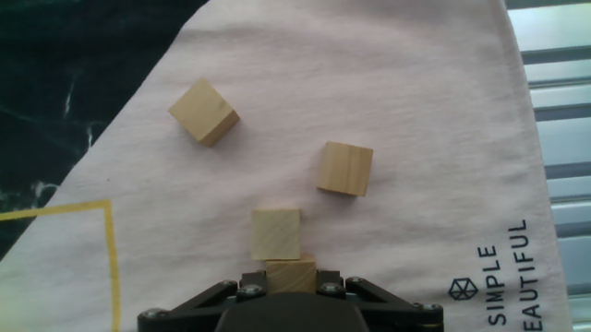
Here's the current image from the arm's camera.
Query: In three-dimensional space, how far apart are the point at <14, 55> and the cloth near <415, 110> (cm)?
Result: 28.3 cm
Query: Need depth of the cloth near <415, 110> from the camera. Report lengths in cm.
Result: 28.6 cm
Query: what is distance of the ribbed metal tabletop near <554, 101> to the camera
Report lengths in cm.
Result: 28.8 cm
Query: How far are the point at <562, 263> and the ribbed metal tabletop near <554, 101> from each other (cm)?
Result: 10.9 cm
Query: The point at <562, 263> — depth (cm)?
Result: 27.9 cm
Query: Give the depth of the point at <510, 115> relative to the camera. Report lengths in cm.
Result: 27.9 cm
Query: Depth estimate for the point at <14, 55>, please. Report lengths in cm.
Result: 29.4 cm
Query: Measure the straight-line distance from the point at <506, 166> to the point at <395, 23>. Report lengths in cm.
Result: 12.2 cm
